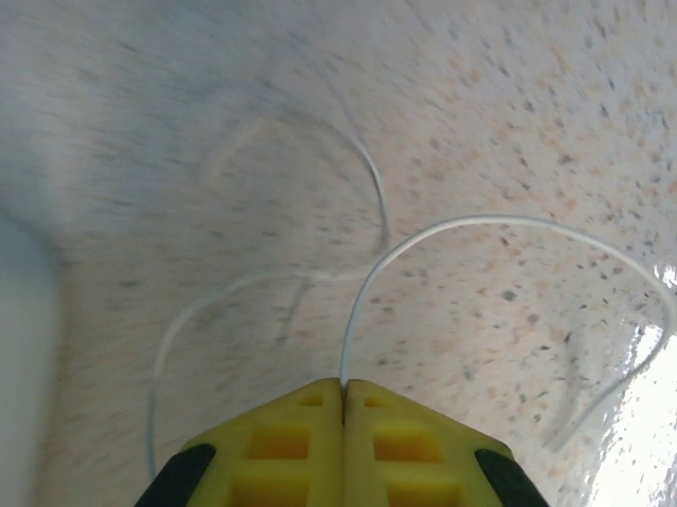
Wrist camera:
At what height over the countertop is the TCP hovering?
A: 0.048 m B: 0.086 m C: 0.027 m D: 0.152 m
A

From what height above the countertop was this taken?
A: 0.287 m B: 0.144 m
B

